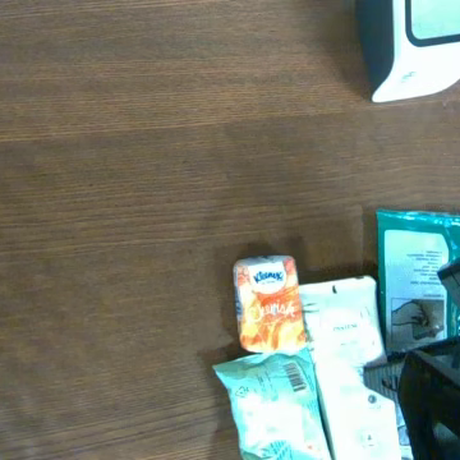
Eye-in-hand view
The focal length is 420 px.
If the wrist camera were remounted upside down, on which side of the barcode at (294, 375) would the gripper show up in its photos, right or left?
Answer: right
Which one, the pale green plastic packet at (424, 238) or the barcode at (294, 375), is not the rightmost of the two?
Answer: the barcode
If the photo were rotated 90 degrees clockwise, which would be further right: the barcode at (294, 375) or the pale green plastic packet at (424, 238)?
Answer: the pale green plastic packet
